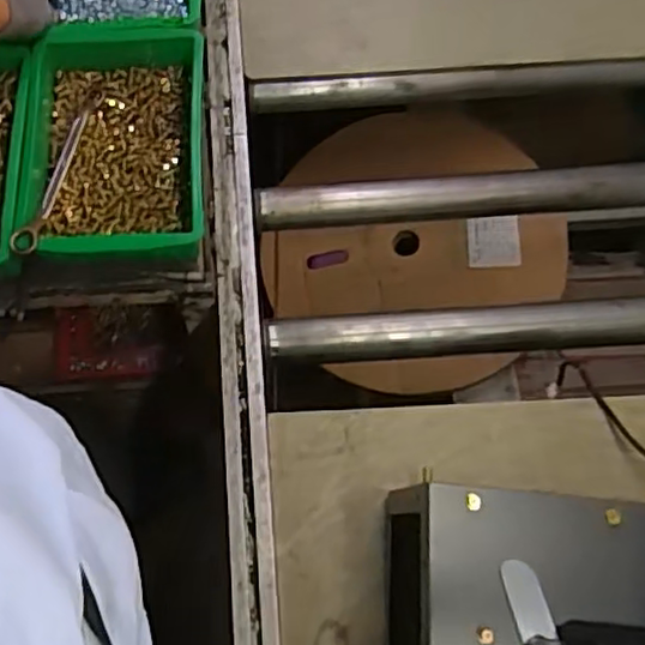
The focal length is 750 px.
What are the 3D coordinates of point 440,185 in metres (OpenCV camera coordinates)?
(0.125, -0.154, 0.829)

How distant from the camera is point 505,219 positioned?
0.986 meters

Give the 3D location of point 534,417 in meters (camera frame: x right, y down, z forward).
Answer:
(0.192, 0.082, 0.759)

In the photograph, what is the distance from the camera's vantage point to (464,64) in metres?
0.865

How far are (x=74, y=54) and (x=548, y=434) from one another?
0.606 m

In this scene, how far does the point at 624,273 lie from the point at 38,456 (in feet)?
3.561

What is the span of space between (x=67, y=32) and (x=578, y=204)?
0.578 m

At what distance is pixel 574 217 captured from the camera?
1.129 meters

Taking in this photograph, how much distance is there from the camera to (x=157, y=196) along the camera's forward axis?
2.433 ft

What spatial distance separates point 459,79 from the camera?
87.2cm

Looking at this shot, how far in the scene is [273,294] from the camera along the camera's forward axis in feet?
3.423

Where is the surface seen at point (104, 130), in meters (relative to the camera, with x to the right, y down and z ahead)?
(-0.232, -0.205, 0.755)

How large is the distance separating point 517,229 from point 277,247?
310 mm

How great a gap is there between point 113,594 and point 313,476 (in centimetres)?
27.7

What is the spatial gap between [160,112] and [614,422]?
540 mm

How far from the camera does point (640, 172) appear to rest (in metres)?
0.855

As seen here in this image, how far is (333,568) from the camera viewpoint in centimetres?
70.1

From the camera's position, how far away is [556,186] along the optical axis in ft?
2.753
